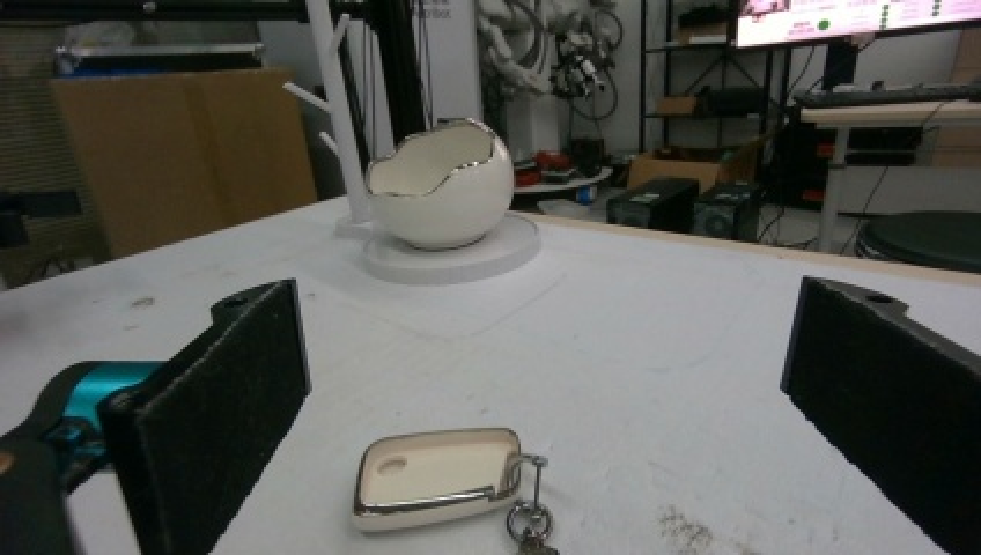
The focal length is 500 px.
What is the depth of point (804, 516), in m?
0.18
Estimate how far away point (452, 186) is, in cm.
40.1
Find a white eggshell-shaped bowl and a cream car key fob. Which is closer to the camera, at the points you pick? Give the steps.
White eggshell-shaped bowl: at (443, 183), depth ≈ 40.0 cm
Cream car key fob: at (436, 477), depth ≈ 20.6 cm
Compare the depths: 20.6 < 40.0
Closer to the camera: cream car key fob
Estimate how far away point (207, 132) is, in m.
1.61
